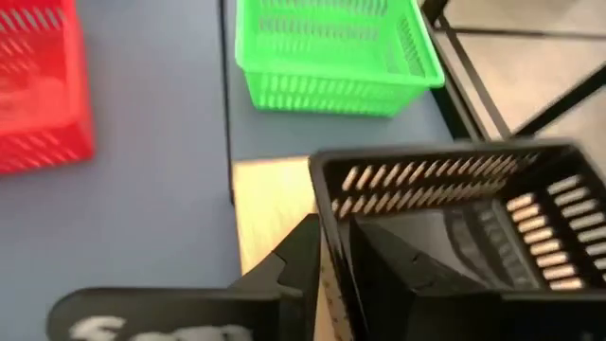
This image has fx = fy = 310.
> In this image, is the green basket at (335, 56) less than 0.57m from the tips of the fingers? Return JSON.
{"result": true}
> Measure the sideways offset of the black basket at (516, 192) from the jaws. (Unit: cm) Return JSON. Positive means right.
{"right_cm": 11.6}
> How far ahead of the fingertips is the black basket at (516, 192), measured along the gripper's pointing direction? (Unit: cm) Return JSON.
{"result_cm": 6.9}
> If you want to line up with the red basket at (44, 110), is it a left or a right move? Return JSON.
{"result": "left"}
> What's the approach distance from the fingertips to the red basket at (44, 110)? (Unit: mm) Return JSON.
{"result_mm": 118}
